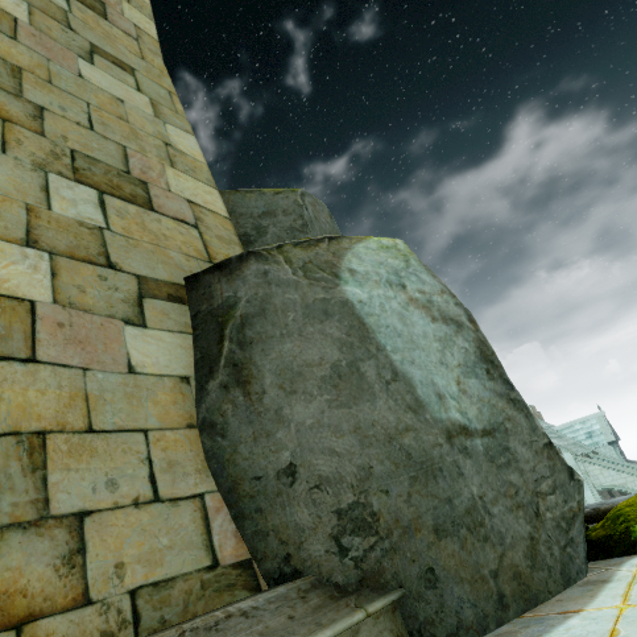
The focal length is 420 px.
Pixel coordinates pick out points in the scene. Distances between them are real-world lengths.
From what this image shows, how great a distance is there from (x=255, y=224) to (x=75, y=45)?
199cm

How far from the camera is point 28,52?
3.01 meters

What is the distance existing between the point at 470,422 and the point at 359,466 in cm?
78

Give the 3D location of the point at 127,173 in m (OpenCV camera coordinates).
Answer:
(-1.33, -0.99, 2.99)

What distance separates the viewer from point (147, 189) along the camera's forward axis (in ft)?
9.99

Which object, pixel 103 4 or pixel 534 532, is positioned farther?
pixel 103 4

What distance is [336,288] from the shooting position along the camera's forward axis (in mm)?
2716

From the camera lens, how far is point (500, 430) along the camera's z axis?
2617 mm

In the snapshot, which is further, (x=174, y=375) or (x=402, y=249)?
(x=402, y=249)

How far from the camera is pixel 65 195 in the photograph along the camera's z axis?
243 cm

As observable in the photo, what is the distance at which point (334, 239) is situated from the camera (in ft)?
10.4

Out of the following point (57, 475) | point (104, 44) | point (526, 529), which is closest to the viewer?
point (57, 475)

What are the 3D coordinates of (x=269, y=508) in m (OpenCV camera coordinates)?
(-0.24, 0.94, 1.98)

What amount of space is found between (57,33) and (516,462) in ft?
15.0

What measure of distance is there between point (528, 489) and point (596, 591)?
58cm

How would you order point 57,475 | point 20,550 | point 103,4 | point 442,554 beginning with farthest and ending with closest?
point 103,4, point 442,554, point 57,475, point 20,550

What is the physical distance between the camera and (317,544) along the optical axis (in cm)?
196

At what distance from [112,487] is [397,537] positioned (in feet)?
4.56

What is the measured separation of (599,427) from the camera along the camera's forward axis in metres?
43.9

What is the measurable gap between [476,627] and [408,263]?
7.28 feet

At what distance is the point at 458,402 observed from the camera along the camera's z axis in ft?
8.39

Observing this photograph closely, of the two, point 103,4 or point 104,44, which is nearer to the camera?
point 104,44

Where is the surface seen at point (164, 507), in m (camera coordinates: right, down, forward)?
(-0.67, 0.82, 1.72)
